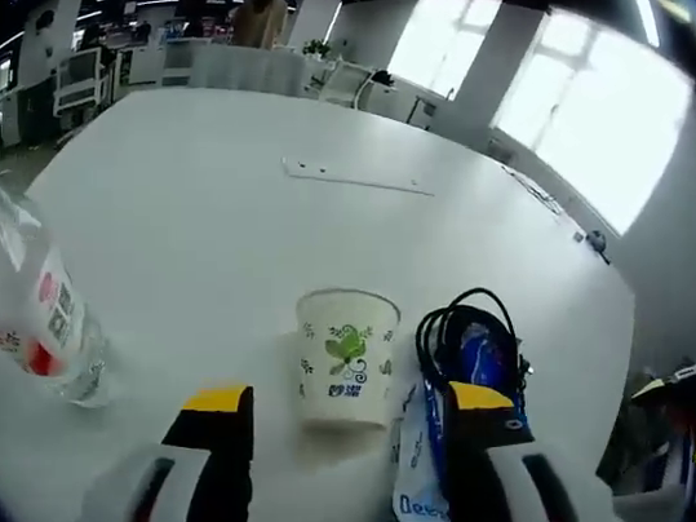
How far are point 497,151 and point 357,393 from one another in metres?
2.686

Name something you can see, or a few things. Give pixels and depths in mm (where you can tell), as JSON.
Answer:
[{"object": "thin flat white strip", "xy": [354, 178], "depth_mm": 439}, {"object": "clear plastic water bottle", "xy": [38, 315]}, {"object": "smooth white worktop", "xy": [225, 207], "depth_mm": 285}]

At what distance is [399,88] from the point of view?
127.94 inches

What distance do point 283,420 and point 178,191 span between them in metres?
0.278

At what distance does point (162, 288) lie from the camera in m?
0.187

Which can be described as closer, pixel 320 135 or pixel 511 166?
pixel 320 135

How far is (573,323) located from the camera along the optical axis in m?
0.374

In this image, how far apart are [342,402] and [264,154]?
1.312ft

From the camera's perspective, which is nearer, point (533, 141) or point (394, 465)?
point (394, 465)

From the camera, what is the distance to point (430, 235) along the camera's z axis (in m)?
0.387

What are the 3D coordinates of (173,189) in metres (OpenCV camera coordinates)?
(-0.214, -0.090, 0.277)

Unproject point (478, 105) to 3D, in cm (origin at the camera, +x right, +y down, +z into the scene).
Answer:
(143.5, -173.4, 240.3)

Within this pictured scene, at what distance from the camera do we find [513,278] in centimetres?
39.3

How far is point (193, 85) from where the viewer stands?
713 mm

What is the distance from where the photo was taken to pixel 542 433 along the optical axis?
7.52 inches

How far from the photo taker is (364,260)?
11.69 inches

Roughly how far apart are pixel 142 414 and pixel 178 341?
0.062 m

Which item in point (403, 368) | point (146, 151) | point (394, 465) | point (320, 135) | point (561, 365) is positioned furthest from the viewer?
point (320, 135)
